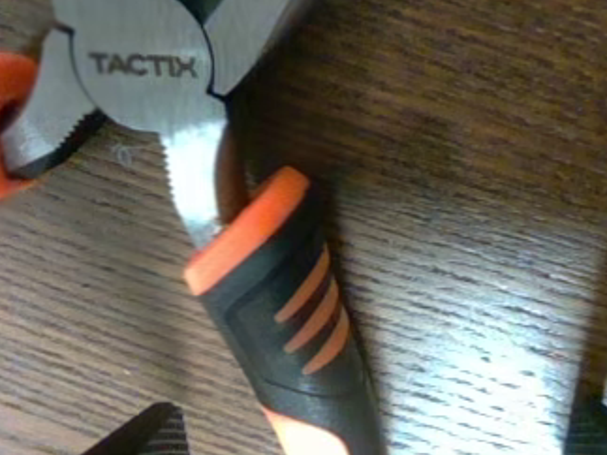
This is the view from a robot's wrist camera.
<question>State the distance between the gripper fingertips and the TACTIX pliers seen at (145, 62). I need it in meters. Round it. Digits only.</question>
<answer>0.06</answer>
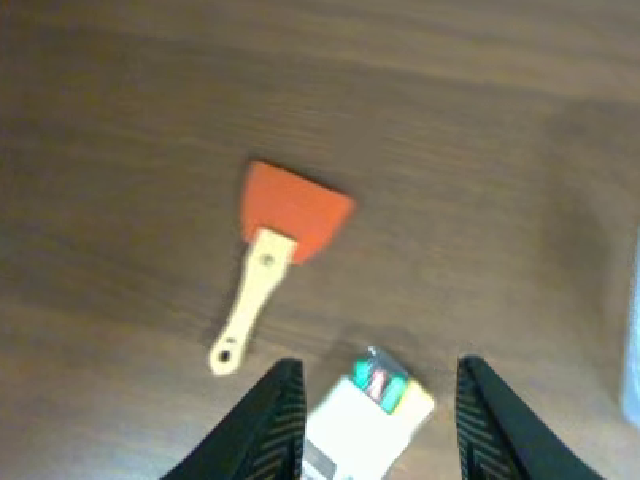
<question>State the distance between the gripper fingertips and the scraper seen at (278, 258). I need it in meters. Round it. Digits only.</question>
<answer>0.37</answer>
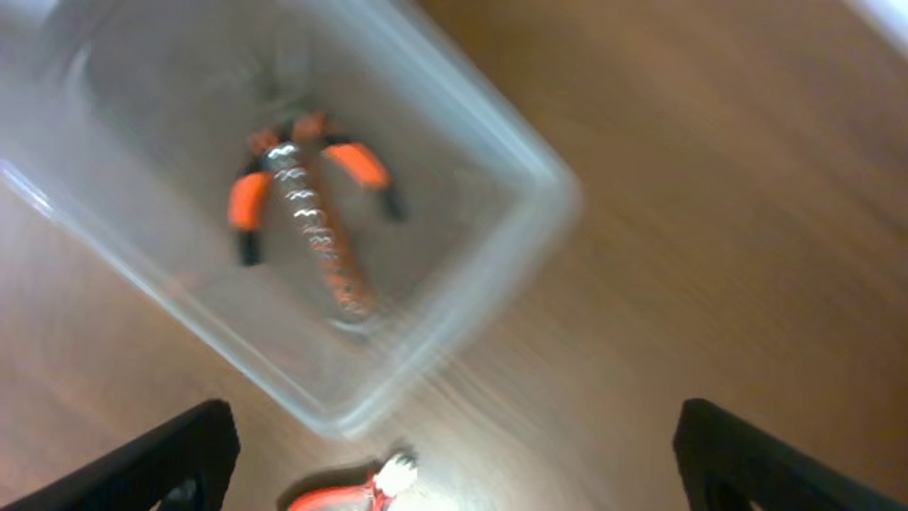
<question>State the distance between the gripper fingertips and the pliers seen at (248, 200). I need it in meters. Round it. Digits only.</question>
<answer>0.27</answer>
